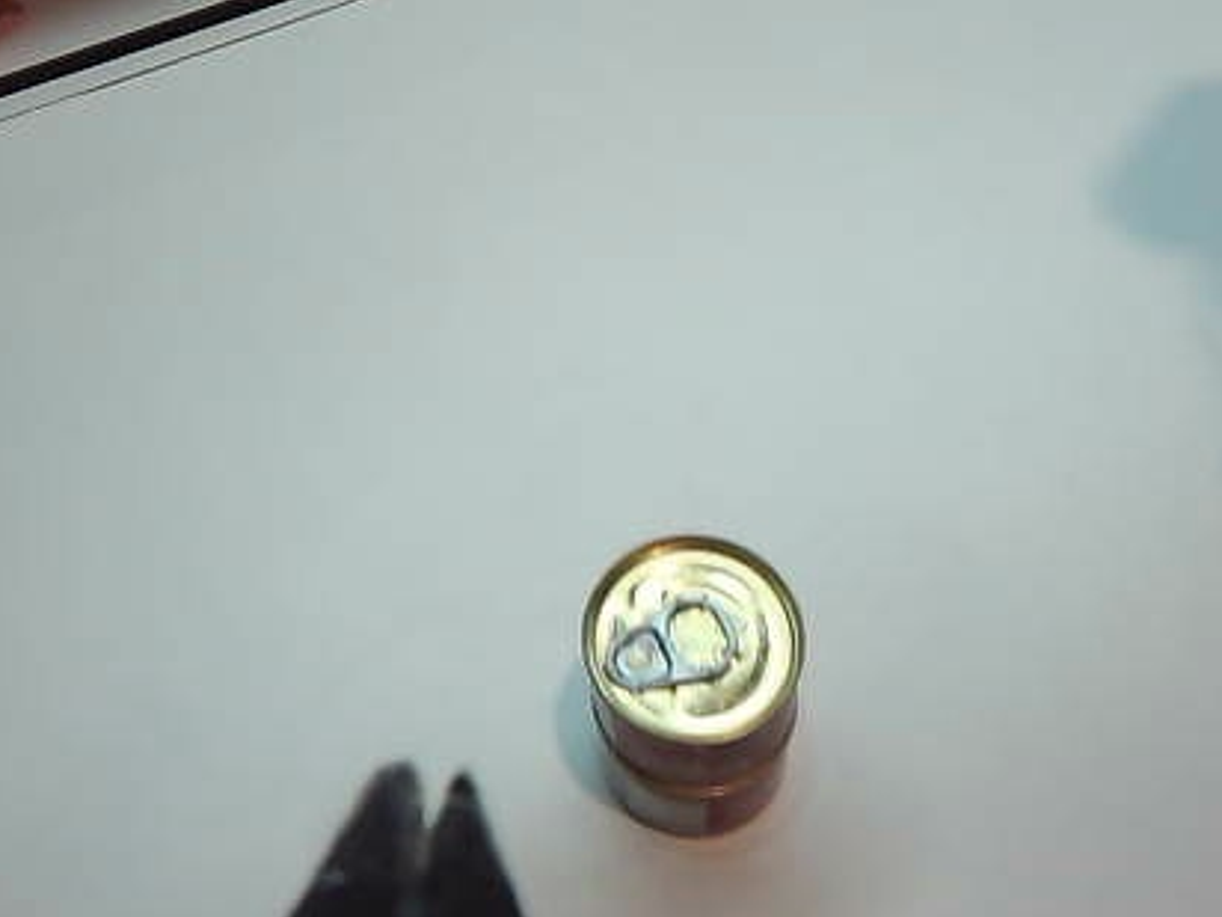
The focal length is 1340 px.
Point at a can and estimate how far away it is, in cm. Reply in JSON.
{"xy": [689, 624], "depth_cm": 33.2}
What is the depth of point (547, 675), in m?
0.402
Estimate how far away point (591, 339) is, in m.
0.481
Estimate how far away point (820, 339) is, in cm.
47.4
